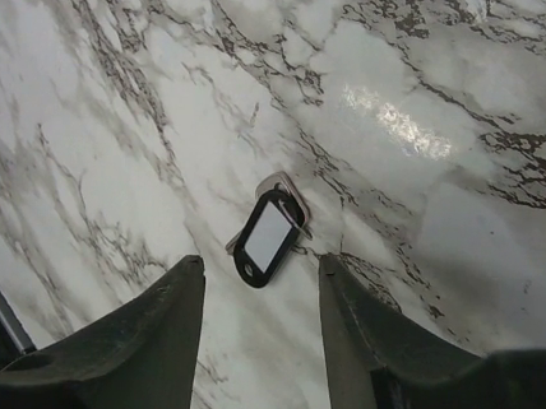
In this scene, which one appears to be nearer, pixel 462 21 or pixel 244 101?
pixel 462 21

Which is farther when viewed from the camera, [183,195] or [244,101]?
[183,195]

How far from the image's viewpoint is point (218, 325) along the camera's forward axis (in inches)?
9.53

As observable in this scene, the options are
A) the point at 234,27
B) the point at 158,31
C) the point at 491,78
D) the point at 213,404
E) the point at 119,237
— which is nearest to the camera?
the point at 491,78

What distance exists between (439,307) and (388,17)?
3.54 inches

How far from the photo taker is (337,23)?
0.509 ft

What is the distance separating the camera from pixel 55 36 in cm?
27.6

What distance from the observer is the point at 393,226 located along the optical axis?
6.33 inches

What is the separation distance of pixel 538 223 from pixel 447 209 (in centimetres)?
2.5

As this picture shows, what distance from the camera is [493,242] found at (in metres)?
0.14

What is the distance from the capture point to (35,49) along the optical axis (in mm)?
297

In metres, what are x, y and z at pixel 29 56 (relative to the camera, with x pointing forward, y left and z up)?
(0.303, 0.148, 0.090)

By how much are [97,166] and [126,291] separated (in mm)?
75

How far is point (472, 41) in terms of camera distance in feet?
0.42

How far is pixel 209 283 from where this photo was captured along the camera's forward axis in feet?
0.78

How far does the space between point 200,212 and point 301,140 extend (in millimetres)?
71

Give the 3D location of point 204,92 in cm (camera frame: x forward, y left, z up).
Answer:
(20.5, 2.8, 4.6)

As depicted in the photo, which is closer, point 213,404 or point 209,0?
point 209,0

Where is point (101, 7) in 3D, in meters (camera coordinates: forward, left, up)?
(0.238, 0.082, 0.095)

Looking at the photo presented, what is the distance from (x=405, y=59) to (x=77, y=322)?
1.018ft

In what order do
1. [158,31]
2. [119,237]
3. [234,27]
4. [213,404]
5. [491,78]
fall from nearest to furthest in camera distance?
[491,78]
[234,27]
[158,31]
[213,404]
[119,237]

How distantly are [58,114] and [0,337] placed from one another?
301 millimetres

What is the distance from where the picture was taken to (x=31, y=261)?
0.39 metres
